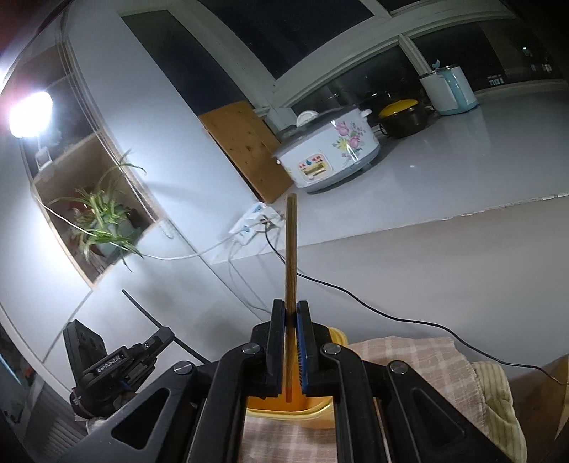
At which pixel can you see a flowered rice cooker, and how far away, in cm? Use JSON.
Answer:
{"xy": [326, 153], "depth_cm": 44.0}

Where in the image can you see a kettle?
(448,90)

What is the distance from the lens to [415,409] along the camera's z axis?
42 mm

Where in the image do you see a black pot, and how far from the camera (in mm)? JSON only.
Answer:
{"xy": [401, 117], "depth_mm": 481}

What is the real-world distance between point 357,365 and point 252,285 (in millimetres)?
521

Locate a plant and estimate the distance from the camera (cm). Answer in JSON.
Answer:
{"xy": [102, 220], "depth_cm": 34.2}

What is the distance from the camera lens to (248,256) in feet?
1.57

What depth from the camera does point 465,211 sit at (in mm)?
174

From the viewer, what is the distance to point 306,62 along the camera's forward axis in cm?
70.6

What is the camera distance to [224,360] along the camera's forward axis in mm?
70

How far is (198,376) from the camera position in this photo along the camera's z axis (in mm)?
64

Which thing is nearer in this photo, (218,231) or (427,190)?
(427,190)

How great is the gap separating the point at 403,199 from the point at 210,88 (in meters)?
0.99

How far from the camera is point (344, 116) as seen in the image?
1.349 ft

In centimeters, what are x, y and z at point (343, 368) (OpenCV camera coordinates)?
(1.9, 4.1, 6.5)

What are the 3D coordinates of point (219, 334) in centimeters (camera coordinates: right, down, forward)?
(-21.2, 27.8, 63.5)

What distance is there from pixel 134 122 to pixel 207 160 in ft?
0.99

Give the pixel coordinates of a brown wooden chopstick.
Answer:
[290, 257]

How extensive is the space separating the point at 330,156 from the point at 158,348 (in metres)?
0.47

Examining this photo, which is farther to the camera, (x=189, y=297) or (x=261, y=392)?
(x=189, y=297)

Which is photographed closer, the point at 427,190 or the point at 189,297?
the point at 427,190

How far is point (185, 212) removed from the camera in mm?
606
